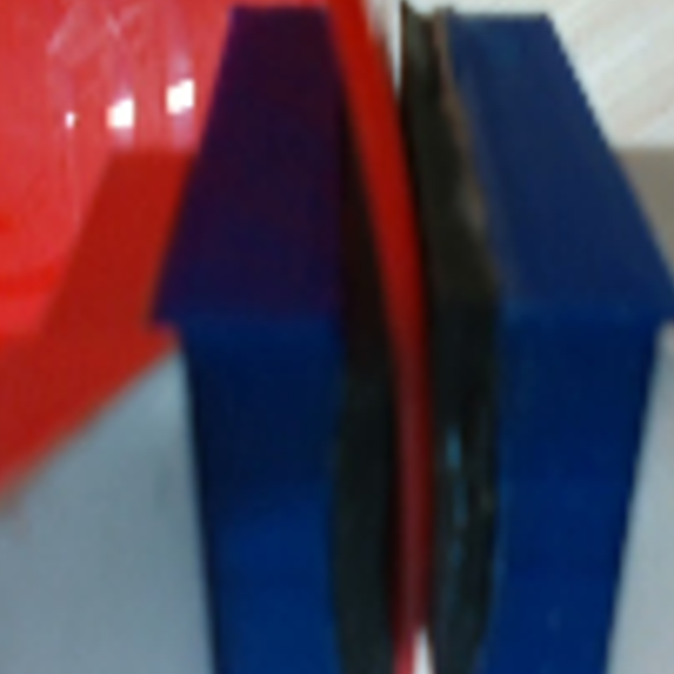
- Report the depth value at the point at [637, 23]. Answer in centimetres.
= 28.8
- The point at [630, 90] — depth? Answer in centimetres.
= 29.6
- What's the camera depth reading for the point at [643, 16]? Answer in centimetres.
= 28.8
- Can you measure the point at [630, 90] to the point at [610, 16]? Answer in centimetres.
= 2.2
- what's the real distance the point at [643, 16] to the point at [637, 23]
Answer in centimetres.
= 0.3
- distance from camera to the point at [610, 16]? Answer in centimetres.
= 28.7
